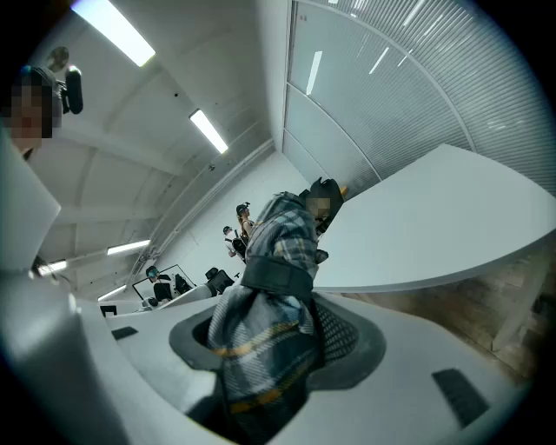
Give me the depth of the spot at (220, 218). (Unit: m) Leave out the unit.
3.487
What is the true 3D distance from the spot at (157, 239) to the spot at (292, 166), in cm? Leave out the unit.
464.5
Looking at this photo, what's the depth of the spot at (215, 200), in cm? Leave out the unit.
348.7
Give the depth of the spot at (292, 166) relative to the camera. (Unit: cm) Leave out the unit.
333.3
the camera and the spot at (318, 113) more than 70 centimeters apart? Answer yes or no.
Yes
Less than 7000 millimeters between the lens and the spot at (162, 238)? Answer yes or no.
Yes
